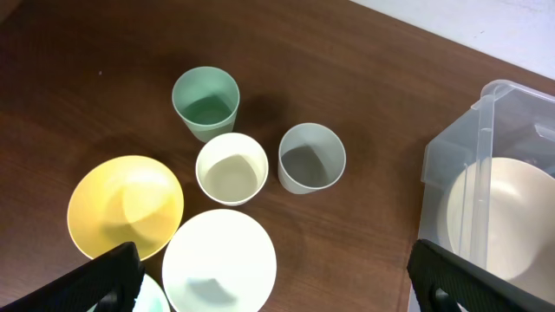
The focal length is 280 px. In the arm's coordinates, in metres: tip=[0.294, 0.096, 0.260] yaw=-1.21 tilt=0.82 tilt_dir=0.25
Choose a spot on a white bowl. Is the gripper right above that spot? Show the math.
White bowl: at (218, 265)
Spot straight below the gripper: (250, 260)
Error right in the picture: about -0.038 m
Error up in the picture: about -0.006 m
Picture right, in the arm's axes = (cos(yaw), sin(yaw)) = (cos(-1.21), sin(-1.21)) = (0.353, -0.936)
Picture up, in the arm's axes = (-sin(yaw), cos(yaw)) = (0.936, 0.353)
Move = error right * picture right + error up * picture up = -0.038 * (0.353, -0.936) + (-0.006) * (0.936, 0.353) = (-0.019, 0.033) m
Target = tip + move = (0.294, 0.096) + (-0.019, 0.033) = (0.275, 0.129) m
Distance to move = sqrt((-0.019)^2 + 0.033^2) = 0.038 m
Lined up (within 0.02 m)? 0.038 >= 0.02, so no
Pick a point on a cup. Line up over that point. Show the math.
Cup: at (313, 157)
Spot straight below the gripper: (250, 260)
Error right in the picture: about 0.080 m
Error up in the picture: about 0.135 m
Picture right, in the arm's axes = (cos(yaw), sin(yaw)) = (cos(-1.21), sin(-1.21)) = (0.353, -0.936)
Picture up, in the arm's axes = (-sin(yaw), cos(yaw)) = (0.936, 0.353)
Move = error right * picture right + error up * picture up = 0.080 * (0.353, -0.936) + 0.135 * (0.936, 0.353) = (0.155, -0.027) m
Target = tip + move = (0.294, 0.096) + (0.155, -0.027) = (0.449, 0.069) m
Distance to move = sqrt(0.155^2 + (-0.027)^2) = 0.157 m
Lined up before moving (within 0.02 m)? 0.157 >= 0.02, so no
